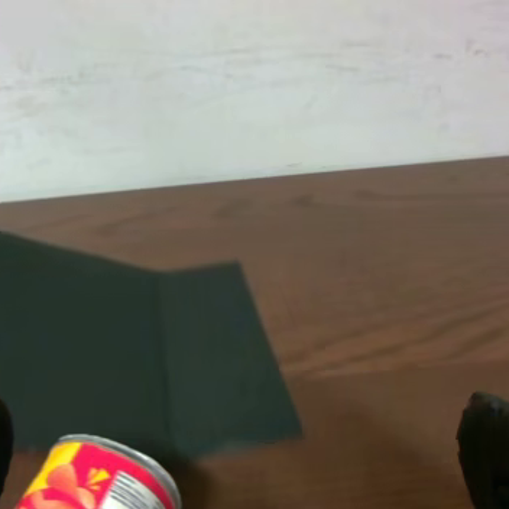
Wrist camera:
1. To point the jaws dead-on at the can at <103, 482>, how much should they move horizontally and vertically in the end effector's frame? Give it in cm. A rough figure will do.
Left 5 centimeters; down 9 centimeters
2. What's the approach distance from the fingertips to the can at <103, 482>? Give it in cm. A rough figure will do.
6 centimeters
